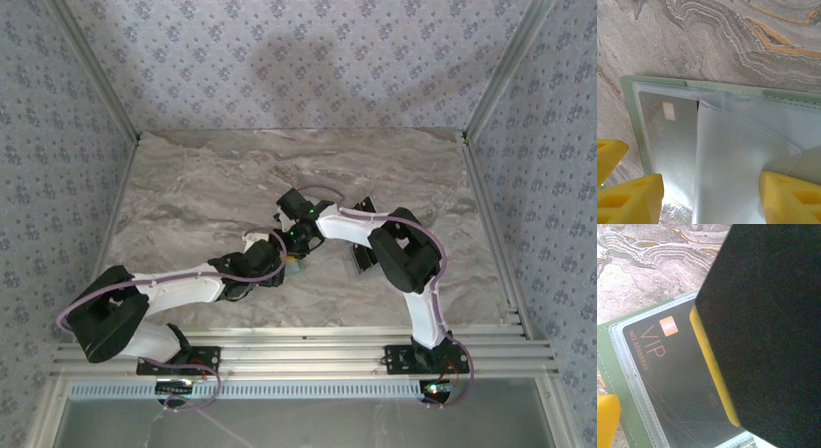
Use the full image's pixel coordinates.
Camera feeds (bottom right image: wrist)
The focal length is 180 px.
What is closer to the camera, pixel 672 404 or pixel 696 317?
pixel 696 317

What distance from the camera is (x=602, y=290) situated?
0.120 m

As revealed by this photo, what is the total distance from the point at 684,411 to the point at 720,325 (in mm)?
78

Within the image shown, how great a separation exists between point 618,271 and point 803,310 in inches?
5.05

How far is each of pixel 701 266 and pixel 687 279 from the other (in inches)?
0.56

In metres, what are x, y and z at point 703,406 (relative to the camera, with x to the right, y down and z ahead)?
(-0.003, 0.041, 0.107)

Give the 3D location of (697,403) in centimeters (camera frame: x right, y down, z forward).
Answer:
(-0.7, 4.0, 10.7)

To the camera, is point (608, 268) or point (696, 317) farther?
point (608, 268)

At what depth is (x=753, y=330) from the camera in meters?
0.038

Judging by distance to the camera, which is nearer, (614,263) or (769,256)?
(769,256)

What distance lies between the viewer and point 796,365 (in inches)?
1.31

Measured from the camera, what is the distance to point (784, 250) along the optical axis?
0.029 metres

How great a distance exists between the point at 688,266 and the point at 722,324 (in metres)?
0.098

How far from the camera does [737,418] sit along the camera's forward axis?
0.049 metres

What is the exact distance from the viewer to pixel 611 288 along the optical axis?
121 mm

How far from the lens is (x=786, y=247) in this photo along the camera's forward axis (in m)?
0.029

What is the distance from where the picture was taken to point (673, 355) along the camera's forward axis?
10.9 centimetres
